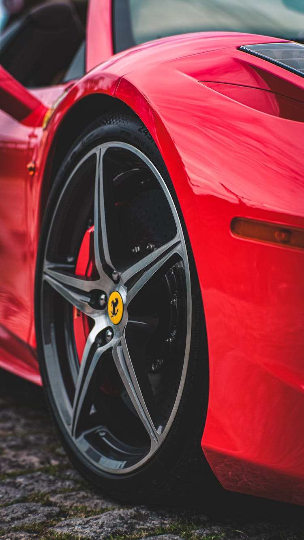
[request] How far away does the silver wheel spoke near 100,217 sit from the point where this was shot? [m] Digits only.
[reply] 1.59
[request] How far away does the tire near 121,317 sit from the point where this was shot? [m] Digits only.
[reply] 1.52
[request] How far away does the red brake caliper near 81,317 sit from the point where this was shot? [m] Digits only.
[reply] 1.73
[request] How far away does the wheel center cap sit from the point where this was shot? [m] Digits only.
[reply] 1.54
